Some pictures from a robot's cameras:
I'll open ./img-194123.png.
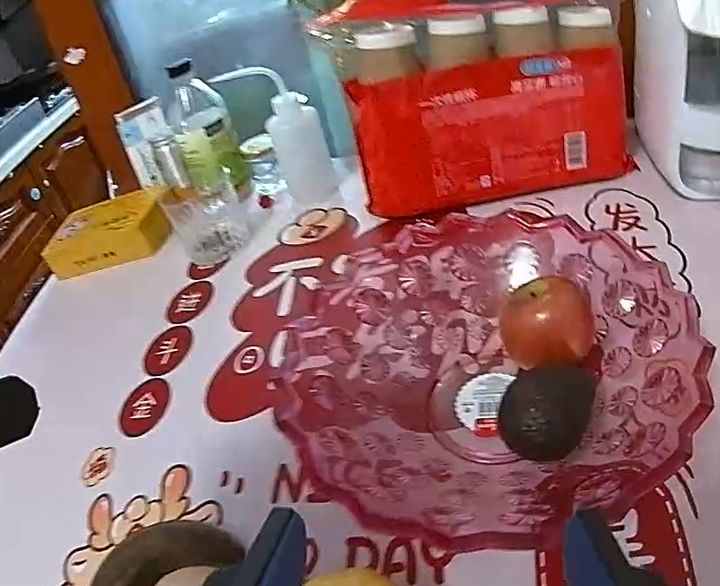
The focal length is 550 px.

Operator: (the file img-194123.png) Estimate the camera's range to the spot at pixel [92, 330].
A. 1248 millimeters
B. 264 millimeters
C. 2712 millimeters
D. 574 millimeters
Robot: D. 574 millimeters
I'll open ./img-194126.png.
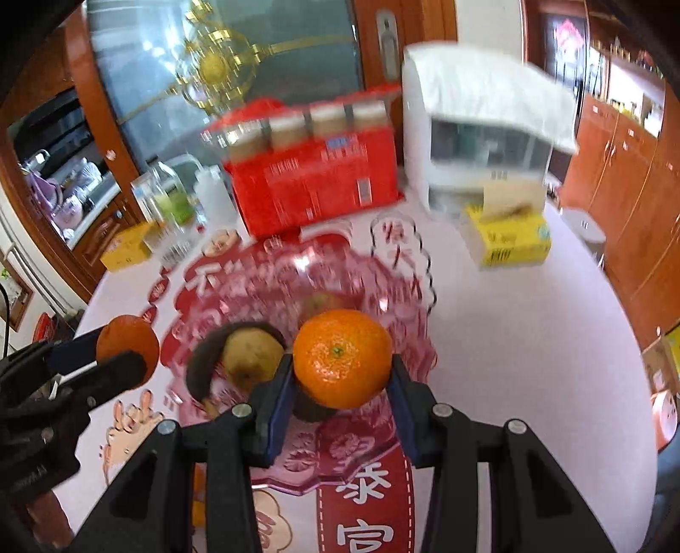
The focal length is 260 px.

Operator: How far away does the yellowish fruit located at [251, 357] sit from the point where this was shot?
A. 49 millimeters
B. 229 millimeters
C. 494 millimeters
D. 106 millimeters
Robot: B. 229 millimeters
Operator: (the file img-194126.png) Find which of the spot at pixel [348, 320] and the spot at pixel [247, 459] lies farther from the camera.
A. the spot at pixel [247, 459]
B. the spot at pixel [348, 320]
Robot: B. the spot at pixel [348, 320]
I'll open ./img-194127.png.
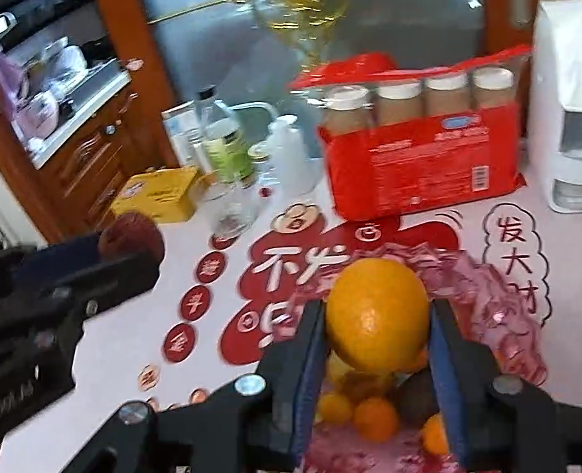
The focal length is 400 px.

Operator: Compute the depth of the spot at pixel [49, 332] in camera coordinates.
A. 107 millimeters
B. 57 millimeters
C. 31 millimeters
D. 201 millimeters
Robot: A. 107 millimeters
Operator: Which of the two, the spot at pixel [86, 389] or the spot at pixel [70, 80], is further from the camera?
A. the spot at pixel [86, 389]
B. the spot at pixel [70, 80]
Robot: B. the spot at pixel [70, 80]
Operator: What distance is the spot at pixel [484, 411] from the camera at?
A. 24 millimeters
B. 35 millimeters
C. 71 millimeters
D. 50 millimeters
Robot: C. 71 millimeters
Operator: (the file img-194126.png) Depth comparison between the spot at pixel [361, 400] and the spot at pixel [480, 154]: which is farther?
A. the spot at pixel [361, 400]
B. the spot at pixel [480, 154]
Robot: B. the spot at pixel [480, 154]
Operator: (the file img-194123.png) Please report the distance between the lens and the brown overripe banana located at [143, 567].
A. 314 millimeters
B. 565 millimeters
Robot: A. 314 millimeters
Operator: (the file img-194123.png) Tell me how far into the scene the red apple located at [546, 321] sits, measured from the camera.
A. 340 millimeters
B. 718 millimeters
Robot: A. 340 millimeters
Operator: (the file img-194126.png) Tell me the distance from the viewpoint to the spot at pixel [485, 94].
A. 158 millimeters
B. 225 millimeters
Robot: B. 225 millimeters
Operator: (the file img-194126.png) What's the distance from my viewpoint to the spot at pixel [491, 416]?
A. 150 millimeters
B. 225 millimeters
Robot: B. 225 millimeters
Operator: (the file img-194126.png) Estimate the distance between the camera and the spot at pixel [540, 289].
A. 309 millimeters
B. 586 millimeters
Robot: A. 309 millimeters
